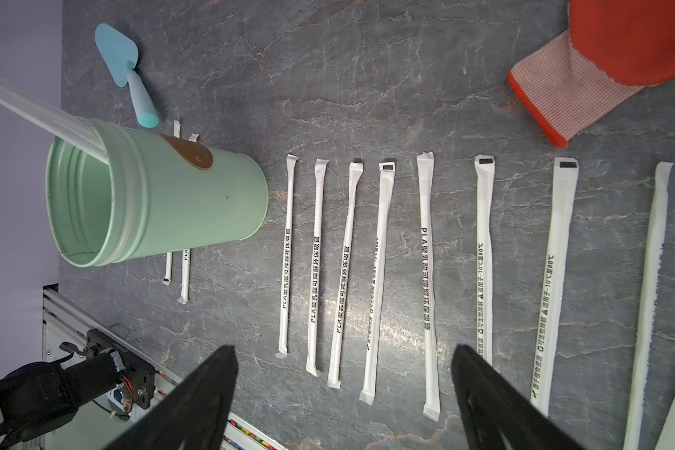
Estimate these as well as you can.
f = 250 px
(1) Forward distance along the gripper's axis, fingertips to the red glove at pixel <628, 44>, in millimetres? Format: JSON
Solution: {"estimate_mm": 141}
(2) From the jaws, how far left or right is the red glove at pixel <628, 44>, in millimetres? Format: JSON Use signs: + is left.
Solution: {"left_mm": -193}
